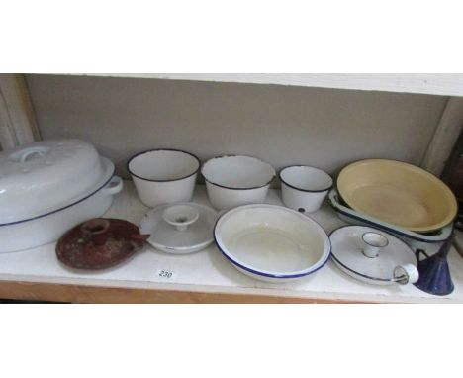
more distant of the small enamel pot with black rim at x=236, y=180 / the blue enamel funnel at x=435, y=271 ... the small enamel pot with black rim
true length of the white enamel bowl with blue rim at x=272, y=242 ... 24.4 centimeters
the rusted metal dish at x=100, y=243 or the blue enamel funnel at x=435, y=271 larger ... the rusted metal dish
the small enamel pot with black rim at x=236, y=180 overall length ... 16.0 centimeters
lens-to-white enamel bowl with blue rim at x=272, y=242 distance ... 81.4 centimeters
camera depth of the rusted metal dish at x=100, y=243 ... 75.0 centimeters
